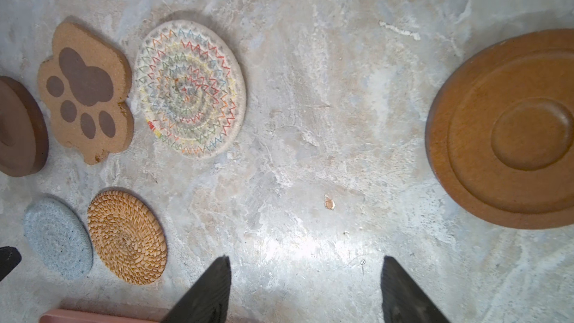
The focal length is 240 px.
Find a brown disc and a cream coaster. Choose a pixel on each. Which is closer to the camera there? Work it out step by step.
Brown disc: pixel (537, 131), depth ~ 14.2 cm
Cream coaster: pixel (190, 89), depth ~ 19.8 cm
Compare the depths: 14.2 < 19.8
Closer: brown disc
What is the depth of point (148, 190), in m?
0.242
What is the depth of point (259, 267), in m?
0.224
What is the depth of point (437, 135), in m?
0.152
